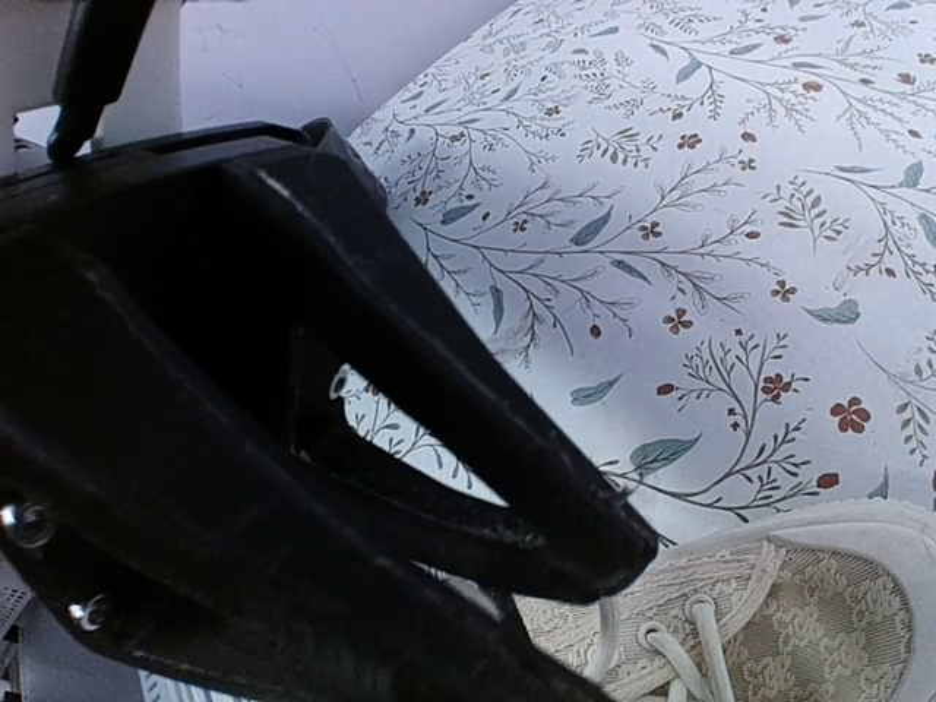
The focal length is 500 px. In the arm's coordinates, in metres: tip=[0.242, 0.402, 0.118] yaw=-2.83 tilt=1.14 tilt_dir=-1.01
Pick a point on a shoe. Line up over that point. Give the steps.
Shoe: pixel (808, 606)
Spot straight below the gripper: (476, 603)
Error right in the picture ≈ 0.073 m
Error up in the picture ≈ -0.011 m
Picture right, in the arm's axes = (cos(yaw), sin(yaw)) = (cos(-2.83), sin(-2.83)) = (-0.952, -0.307)
Picture up, in the arm's axes = (-sin(yaw), cos(yaw)) = (0.307, -0.952)
Move = error right × picture right + error up × picture up = 0.073 × (-0.952, -0.307) + (-0.011) × (0.307, -0.952) = (-0.073, -0.012) m
New position = tip + move = (0.242, 0.402) + (-0.073, -0.012) = (0.169, 0.390) m
Length of the move = √((-0.073)² + (-0.012)²) = 0.074 m
Lined up before moving (within 0.02 m)? 0.074 ≥ 0.02, so no
